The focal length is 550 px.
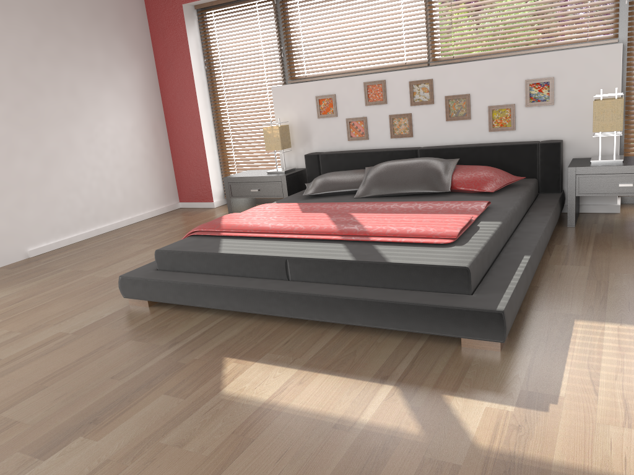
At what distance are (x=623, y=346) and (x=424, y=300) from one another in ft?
2.59

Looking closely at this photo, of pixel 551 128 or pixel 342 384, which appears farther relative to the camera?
pixel 551 128

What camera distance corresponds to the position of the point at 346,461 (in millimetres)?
1675

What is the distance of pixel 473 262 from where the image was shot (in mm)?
2412

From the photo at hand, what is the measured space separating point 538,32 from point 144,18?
3891 millimetres

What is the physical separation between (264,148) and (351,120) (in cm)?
123

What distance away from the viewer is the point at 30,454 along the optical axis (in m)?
1.89

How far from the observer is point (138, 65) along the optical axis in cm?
570

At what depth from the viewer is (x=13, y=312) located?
3358mm

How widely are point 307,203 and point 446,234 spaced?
1.41 m

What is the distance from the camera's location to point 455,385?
6.63 ft

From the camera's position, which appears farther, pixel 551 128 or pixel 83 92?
pixel 83 92

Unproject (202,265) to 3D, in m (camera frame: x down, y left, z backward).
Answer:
(0.16, 0.64, -3.07)

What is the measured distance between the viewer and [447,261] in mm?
2443

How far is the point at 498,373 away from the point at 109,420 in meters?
1.47

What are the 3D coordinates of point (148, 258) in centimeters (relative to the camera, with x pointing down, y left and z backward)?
(16, 131, -426)

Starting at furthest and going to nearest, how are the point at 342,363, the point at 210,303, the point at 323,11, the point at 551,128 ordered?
1. the point at 323,11
2. the point at 551,128
3. the point at 210,303
4. the point at 342,363

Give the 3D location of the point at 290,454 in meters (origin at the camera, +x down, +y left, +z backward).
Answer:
(0.69, 0.09, -1.74)

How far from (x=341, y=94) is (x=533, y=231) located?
7.63 feet

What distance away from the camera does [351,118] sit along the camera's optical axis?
4.87 metres

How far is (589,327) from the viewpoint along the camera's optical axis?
2354 mm

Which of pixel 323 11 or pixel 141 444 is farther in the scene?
pixel 323 11

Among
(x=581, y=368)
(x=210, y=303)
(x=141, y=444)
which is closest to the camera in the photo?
(x=141, y=444)
